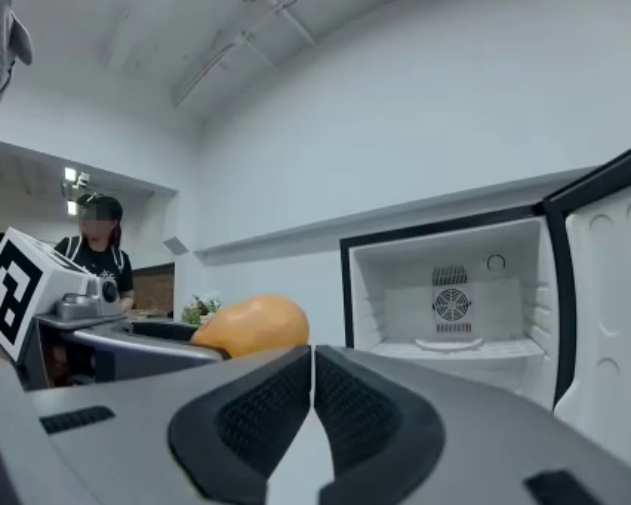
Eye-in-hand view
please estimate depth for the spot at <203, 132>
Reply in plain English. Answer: The depth of the spot at <203, 132> is 233 cm.
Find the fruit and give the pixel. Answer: <251, 323>
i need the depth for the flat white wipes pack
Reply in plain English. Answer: I'd need a view that shows the flat white wipes pack, and this one doesn't.
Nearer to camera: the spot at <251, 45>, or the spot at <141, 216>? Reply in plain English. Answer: Of the spot at <251, 45> and the spot at <141, 216>, the lower depth value goes to the spot at <251, 45>.
